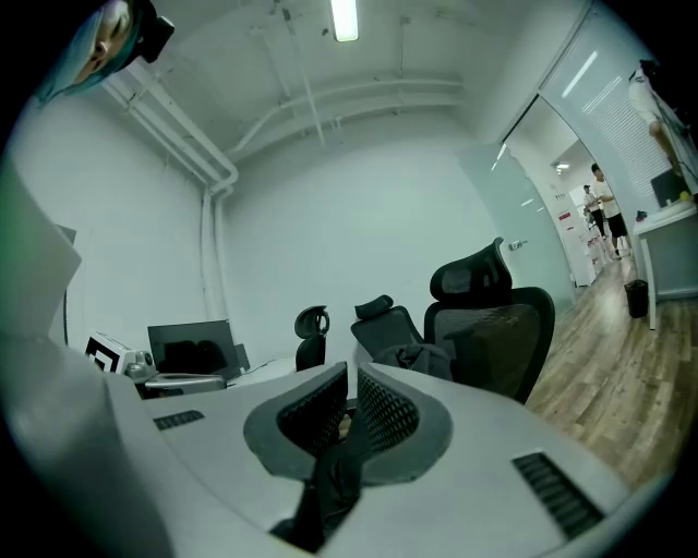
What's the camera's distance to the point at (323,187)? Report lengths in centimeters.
180.6 centimeters.
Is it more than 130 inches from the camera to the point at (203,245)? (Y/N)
N.
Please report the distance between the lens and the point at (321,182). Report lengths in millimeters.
1818 millimeters.
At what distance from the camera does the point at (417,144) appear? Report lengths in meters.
1.821 meters.
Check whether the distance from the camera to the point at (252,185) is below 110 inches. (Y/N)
Y.
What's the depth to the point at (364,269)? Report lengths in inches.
65.5 inches.
